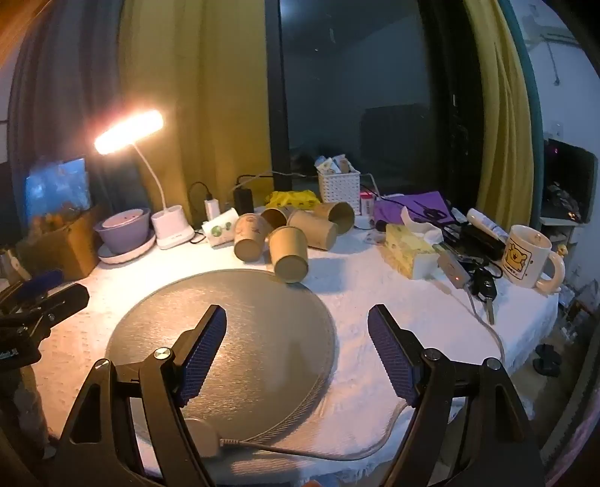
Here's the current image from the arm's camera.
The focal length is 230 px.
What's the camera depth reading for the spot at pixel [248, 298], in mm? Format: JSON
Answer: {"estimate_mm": 323}
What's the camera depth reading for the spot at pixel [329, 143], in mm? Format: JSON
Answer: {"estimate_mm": 722}
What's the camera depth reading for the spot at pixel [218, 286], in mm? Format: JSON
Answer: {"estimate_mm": 354}
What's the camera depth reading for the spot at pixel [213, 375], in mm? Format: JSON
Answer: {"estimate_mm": 204}
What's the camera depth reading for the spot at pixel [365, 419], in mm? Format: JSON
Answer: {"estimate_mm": 160}
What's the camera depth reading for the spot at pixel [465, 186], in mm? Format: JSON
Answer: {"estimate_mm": 859}
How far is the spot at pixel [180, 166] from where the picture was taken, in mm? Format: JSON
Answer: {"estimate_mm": 505}
